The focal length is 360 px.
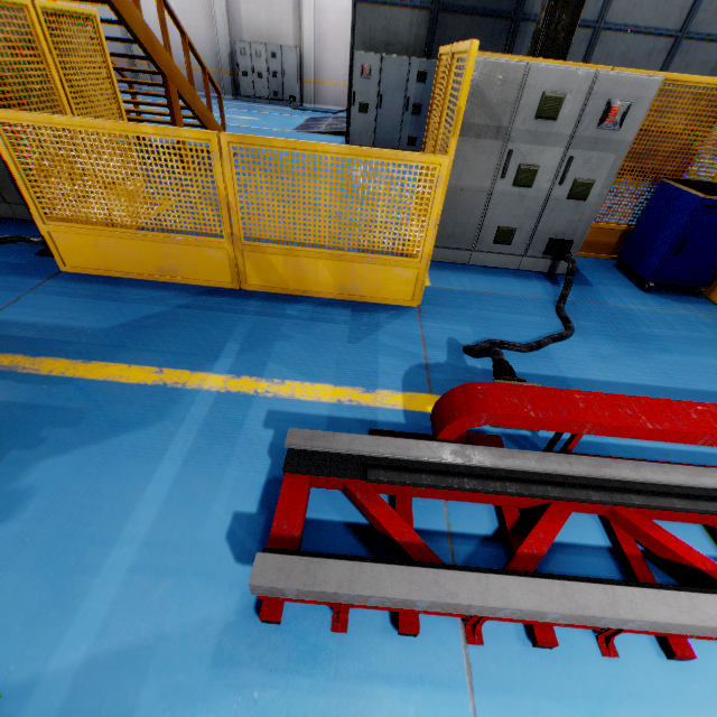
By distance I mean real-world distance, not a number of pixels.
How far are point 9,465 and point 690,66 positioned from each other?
14.9 m

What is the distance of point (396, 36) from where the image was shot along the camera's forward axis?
9.01 metres

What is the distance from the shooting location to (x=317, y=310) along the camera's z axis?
3.80 metres

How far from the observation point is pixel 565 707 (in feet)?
5.12

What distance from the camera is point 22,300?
3.50 meters

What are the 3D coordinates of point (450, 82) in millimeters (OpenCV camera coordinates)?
(903, -2699, 3504)

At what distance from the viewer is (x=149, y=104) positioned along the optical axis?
24.5 feet

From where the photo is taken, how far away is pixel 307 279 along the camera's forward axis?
3914 mm

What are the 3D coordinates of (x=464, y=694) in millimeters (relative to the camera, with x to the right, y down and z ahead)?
(463, 1467, 1567)

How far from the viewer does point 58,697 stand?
1.46 m

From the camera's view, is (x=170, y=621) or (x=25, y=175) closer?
(x=170, y=621)

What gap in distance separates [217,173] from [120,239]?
1.37m

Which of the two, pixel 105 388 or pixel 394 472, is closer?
pixel 394 472

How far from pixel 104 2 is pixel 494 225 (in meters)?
6.09

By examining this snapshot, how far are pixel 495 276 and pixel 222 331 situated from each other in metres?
3.54

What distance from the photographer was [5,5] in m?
3.13

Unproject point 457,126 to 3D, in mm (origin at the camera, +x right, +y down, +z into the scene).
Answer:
(813, -1906, 2939)

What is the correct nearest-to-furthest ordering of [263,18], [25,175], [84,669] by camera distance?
[84,669], [25,175], [263,18]

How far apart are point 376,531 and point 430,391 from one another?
50.3 inches

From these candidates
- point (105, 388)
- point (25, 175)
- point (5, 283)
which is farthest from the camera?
point (5, 283)

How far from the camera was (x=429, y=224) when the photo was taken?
3.44 meters

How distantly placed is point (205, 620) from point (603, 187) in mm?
5551

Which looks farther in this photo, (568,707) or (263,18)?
(263,18)
